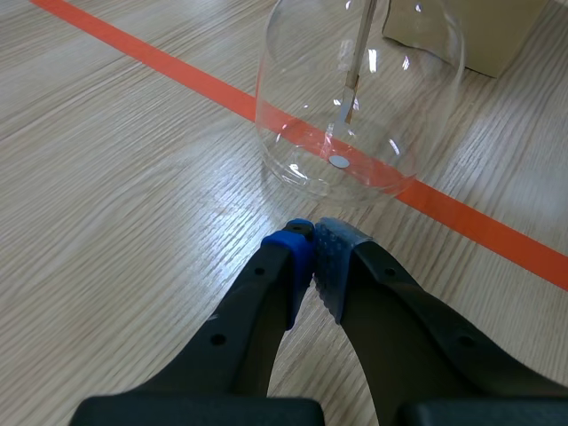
**Question:** What's the z-distance of the spot at pixel column 201, row 59 from the camera?
**Answer:** Approx. 26.0 cm.

**Question:** Let me know the depth of the spot at pixel column 98, row 170.
**Answer:** Approx. 19.6 cm.

**Question:** distance camera the spot at pixel column 179, row 272
**Answer:** Approx. 16.3 cm.

